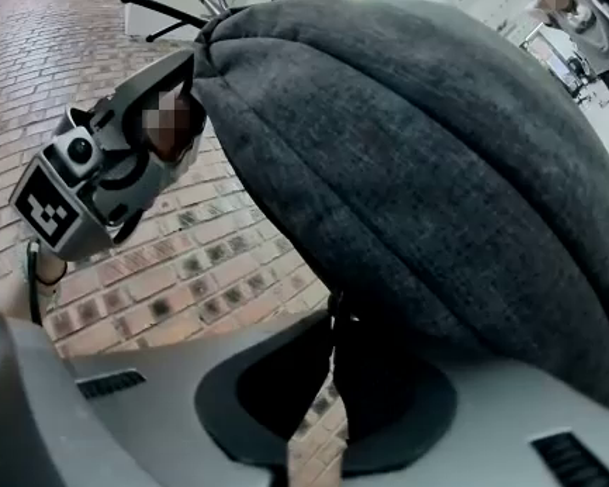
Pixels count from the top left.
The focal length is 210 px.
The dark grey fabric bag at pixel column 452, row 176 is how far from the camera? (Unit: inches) Approximately 2.0 inches
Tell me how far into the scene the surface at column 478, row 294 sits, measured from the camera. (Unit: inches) Approximately 2.1 inches
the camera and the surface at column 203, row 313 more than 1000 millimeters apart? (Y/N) N
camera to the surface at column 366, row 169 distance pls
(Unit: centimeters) Approximately 6.5 centimeters
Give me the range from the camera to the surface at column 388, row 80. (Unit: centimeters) Approximately 5.5 centimeters
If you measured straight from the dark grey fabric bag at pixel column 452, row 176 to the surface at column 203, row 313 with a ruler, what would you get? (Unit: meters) Approximately 0.564 meters
